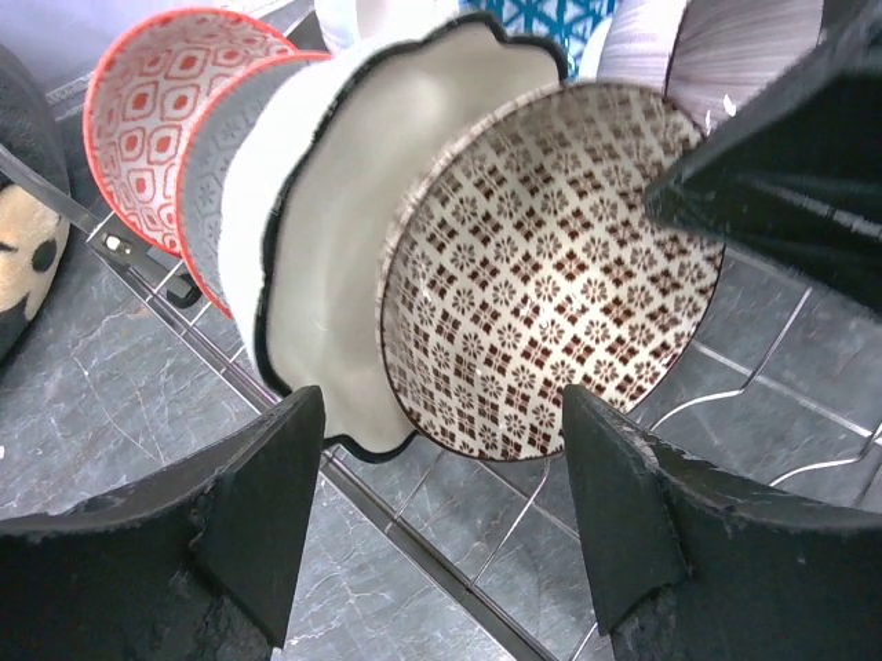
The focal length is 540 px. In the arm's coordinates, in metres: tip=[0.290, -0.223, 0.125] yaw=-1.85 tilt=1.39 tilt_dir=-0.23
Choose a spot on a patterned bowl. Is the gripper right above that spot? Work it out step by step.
Patterned bowl: pixel (531, 281)
Spot straight below the gripper: (460, 425)
Offset right in the picture ≈ 0.025 m
Offset up in the picture ≈ 0.058 m
Picture right, in the arm's axes = (cos(yaw), sin(yaw)) = (cos(-1.85), sin(-1.85)) = (-0.276, -0.961)
Picture up, in the arm's axes = (-sin(yaw), cos(yaw)) = (0.961, -0.276)
Move = offset right × picture right + offset up × picture up = 0.025 × (-0.276, -0.961) + 0.058 × (0.961, -0.276) = (0.049, -0.040) m
Goal = tip + move = (0.290, -0.223) + (0.049, -0.040) = (0.339, -0.263) m
Length of the move = √(0.049² + (-0.040)²) = 0.063 m
Lined up (within 0.02 m)? 0.063 ≥ 0.02, so no
